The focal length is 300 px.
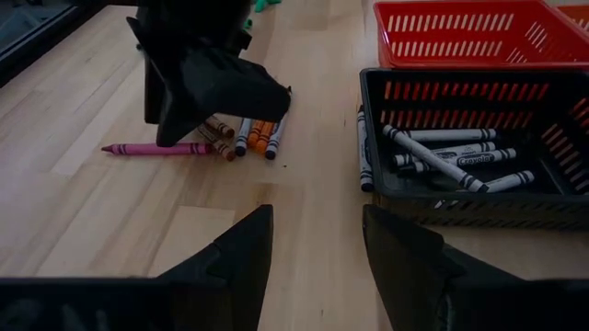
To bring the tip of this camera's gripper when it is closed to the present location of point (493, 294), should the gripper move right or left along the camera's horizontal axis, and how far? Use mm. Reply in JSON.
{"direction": "right", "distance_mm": 22}

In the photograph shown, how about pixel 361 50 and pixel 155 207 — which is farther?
pixel 361 50

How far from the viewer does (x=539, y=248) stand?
7.10 inches

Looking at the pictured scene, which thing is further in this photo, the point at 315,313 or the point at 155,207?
the point at 155,207

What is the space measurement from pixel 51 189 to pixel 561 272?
0.347 metres

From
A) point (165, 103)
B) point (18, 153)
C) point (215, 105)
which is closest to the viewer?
point (215, 105)

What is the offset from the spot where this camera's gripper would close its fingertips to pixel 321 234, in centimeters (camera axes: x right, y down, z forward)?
(0.6, 2.4, 8.3)

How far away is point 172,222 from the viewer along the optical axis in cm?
20.2

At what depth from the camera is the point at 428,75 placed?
213 millimetres

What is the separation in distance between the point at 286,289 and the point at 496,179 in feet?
0.551

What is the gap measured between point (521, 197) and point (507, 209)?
12mm

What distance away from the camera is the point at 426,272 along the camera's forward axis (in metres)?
0.066

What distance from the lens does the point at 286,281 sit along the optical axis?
0.174m

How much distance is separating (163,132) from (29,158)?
12.8 cm

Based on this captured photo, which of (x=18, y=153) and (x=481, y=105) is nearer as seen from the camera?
(x=481, y=105)

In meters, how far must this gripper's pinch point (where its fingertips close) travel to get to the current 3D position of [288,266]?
0.083

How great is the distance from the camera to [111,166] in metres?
0.238

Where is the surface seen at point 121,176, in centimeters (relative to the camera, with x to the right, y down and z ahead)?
(-13.7, 0.7, 23.0)

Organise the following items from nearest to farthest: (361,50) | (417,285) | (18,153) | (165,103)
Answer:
(417,285) < (165,103) < (18,153) < (361,50)

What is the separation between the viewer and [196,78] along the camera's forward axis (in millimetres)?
152

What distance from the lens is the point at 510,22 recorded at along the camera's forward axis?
0.280 meters

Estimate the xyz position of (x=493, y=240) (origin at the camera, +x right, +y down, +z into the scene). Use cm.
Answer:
(12.3, 4.5, 18.5)

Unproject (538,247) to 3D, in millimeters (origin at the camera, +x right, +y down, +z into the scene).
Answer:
(149, 49, 181)

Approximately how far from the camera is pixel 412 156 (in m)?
0.219

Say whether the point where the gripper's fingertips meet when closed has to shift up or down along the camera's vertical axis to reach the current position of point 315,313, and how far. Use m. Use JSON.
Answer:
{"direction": "down", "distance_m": 0.060}

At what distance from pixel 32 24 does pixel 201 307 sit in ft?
1.655

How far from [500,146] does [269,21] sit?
0.311m
